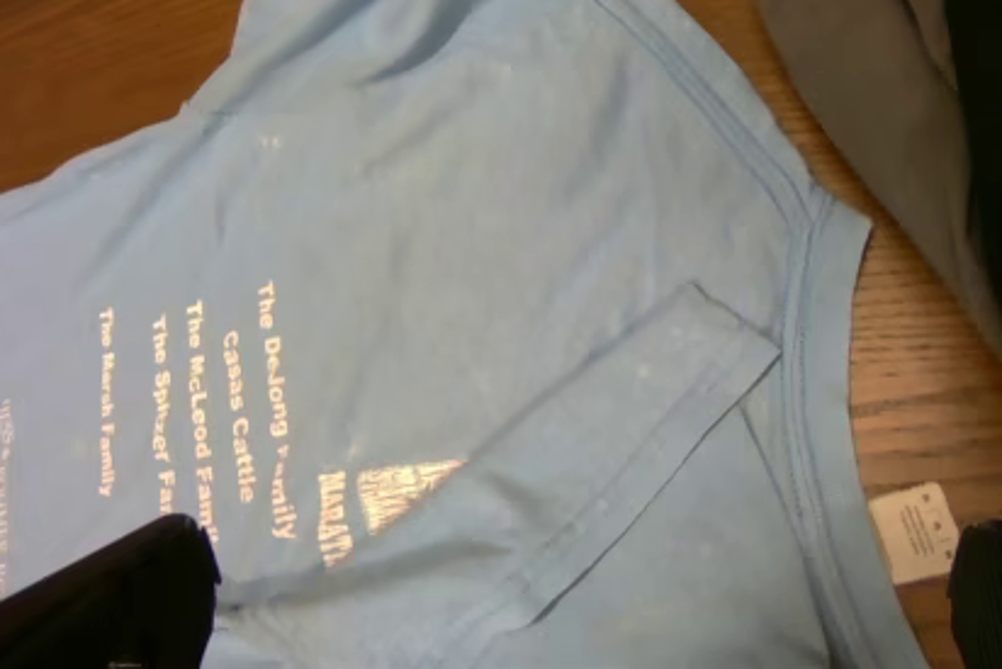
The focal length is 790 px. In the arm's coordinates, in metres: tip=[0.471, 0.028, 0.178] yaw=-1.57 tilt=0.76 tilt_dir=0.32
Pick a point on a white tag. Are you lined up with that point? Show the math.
White tag: pixel (915, 526)
Where the gripper would land, going straight down: (739, 525)
Offset right in the picture ≈ 0.055 m
Offset up in the picture ≈ 0.000 m
Picture right, in the arm's axes = (cos(yaw), sin(yaw)) = (cos(-1.57), sin(-1.57)) = (0.001, -1.000)
Picture up, in the arm's axes = (-sin(yaw), cos(yaw)) = (1.000, 0.001)
Move = offset right * picture right + offset up * picture up = 0.055 * (0.001, -1.000) + 0.000 * (1.000, 0.001) = (0.000, -0.055) m
Goal = tip + move = (0.471, 0.028) + (0.000, -0.055) = (0.471, -0.027) m
Length of the move = sqrt(0.000^2 + (-0.055)^2) = 0.055 m
Lined up (within 0.02 m)? 0.055 >= 0.02, so no
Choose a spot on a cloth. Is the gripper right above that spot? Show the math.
Cloth: pixel (407, 319)
Where the gripper would land, going straight down: (739, 525)
Offset right in the picture ≈ -0.132 m
Offset up in the picture ≈ 0.079 m
Picture right, in the arm's axes = (cos(yaw), sin(yaw)) = (cos(-1.57), sin(-1.57)) = (0.001, -1.000)
Picture up, in the arm's axes = (-sin(yaw), cos(yaw)) = (1.000, 0.001)
Move = offset right * picture right + offset up * picture up = -0.132 * (0.001, -1.000) + 0.079 * (1.000, 0.001) = (0.079, 0.132) m
Goal = tip + move = (0.471, 0.028) + (0.079, 0.132) = (0.550, 0.160) m
Length of the move = sqrt(0.079^2 + 0.132^2) = 0.154 m
Lined up (within 0.02 m)? 0.154 >= 0.02, so no
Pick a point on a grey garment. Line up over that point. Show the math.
Grey garment: pixel (835, 8)
Where the gripper would land, going straight down: (739, 525)
Offset right in the picture ≈ 0.043 m
Offset up in the picture ≈ 0.159 m
Picture right, in the arm's axes = (cos(yaw), sin(yaw)) = (cos(-1.57), sin(-1.57)) = (0.001, -1.000)
Picture up, in the arm's axes = (-sin(yaw), cos(yaw)) = (1.000, 0.001)
Move = offset right * picture right + offset up * picture up = 0.043 * (0.001, -1.000) + 0.159 * (1.000, 0.001) = (0.159, -0.043) m
Goal = tip + move = (0.471, 0.028) + (0.159, -0.043) = (0.630, -0.015) m
Length of the move = sqrt(0.159^2 + (-0.043)^2) = 0.165 m
Lined up to begin with (within 0.02 m)? 0.165 >= 0.02, so no
